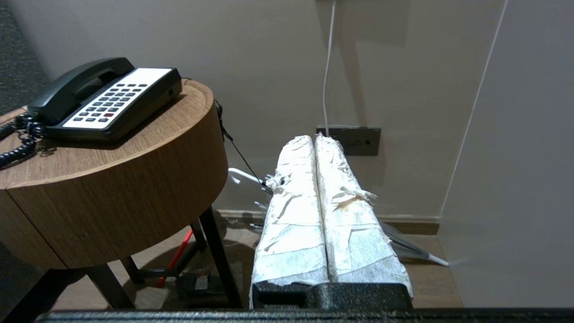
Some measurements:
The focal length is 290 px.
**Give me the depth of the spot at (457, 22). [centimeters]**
approximately 61.9 centimeters

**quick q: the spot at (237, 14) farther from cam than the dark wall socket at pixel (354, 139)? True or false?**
false

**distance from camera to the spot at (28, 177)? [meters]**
approximately 0.362 meters

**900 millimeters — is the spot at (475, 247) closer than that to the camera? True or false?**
true

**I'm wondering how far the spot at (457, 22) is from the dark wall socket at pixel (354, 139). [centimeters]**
approximately 35.8 centimeters

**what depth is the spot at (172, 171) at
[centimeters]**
approximately 42.5 centimeters

